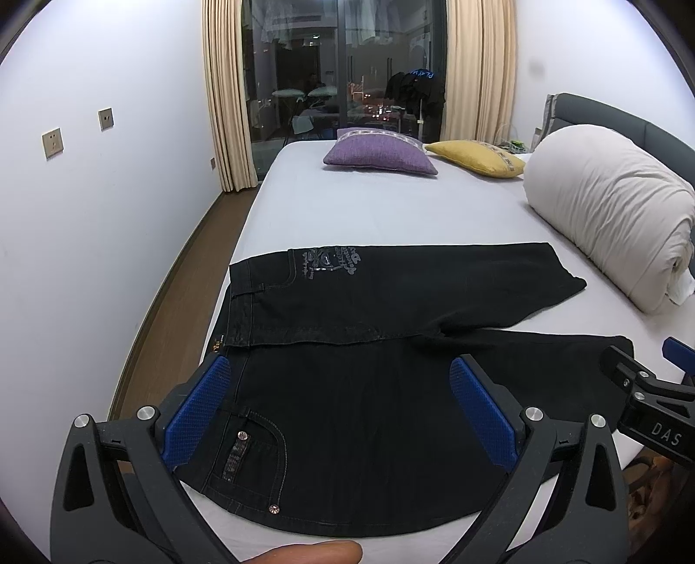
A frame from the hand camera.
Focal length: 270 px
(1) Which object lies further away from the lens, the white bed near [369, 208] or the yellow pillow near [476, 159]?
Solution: The yellow pillow is further away.
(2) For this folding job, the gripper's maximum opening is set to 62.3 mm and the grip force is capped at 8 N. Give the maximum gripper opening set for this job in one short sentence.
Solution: The maximum gripper opening is set to 62.3 mm.
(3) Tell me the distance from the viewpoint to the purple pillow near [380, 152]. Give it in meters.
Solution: It's 1.087 metres away.
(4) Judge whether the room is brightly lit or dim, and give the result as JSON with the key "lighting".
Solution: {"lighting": "brightly lit"}
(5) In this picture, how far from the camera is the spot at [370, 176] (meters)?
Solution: Roughly 1.033 metres.
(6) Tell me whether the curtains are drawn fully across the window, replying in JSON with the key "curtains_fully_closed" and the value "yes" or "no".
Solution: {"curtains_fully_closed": "no"}
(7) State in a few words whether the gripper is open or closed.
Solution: The gripper is open.
